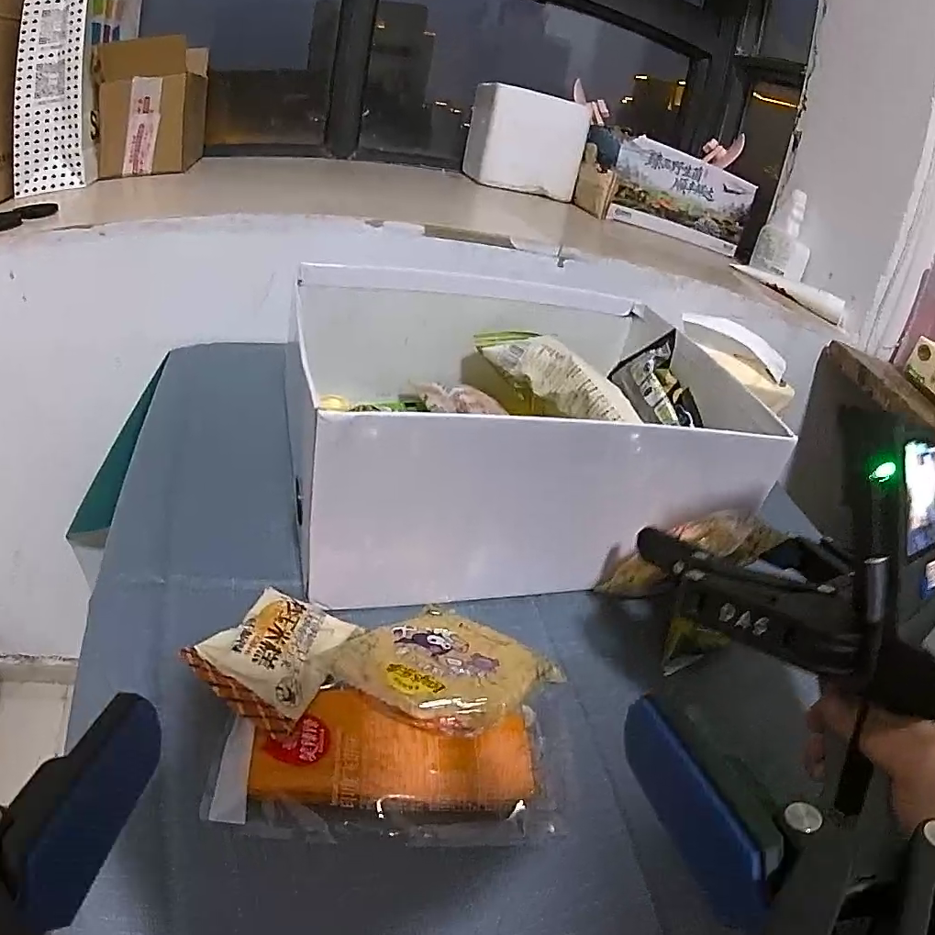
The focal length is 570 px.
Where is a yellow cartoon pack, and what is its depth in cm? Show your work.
Position in the image: (439, 662)
Endpoints: (358, 634), (522, 704)
Apparent size = √((522 − 358)² + (704 − 634)²) = 178 px
Real size ≈ 8.0 cm
Depth = focal length × real size / apparent size = 570 × 8.0 / 178 = 25.6 cm
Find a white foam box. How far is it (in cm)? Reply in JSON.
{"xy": [526, 136], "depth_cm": 69.9}
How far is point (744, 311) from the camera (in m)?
0.558
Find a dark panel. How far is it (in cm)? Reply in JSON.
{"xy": [865, 485], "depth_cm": 14.7}
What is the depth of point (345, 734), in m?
0.228
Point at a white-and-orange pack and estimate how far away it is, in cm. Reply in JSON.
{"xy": [270, 645], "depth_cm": 24.0}
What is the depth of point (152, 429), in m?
0.395
